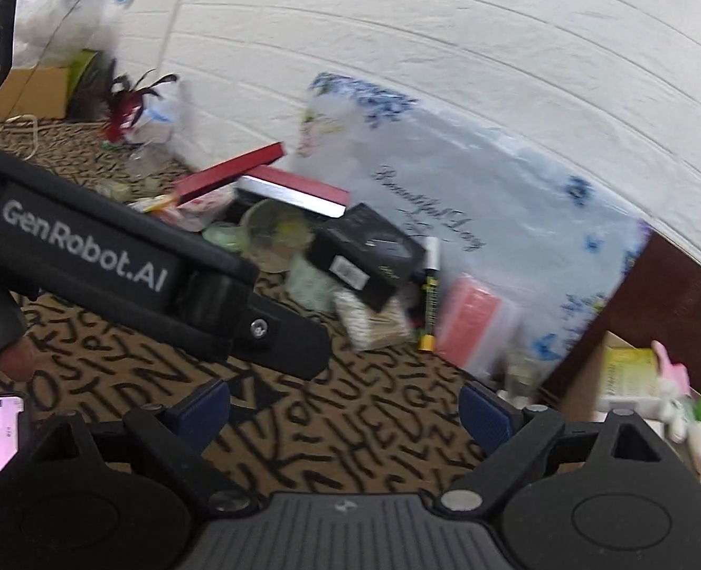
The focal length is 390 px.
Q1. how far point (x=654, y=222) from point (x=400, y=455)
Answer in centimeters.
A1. About 39.2 cm

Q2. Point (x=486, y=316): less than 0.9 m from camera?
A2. Yes

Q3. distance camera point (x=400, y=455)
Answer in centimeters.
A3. About 30.9 cm

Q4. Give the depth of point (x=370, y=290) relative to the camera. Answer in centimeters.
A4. About 42.4 cm

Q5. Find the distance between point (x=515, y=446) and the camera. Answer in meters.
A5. About 0.072 m

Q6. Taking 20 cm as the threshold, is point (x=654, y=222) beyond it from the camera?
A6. Yes

